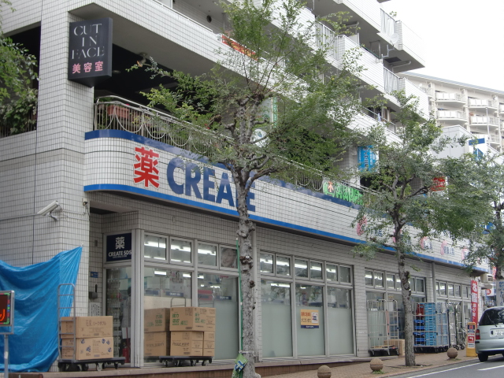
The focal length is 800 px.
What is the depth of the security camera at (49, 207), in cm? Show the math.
Edges: (38, 214), (58, 201)
Physical size ≈ 41.4 cm
Apparent size = sqrt((58 - 38)^2 + (214 - 201)^2) = 24 px
Depth = focal length * physical size / apparent size = 800 * 41.4 / 24 = 1380.0 cm
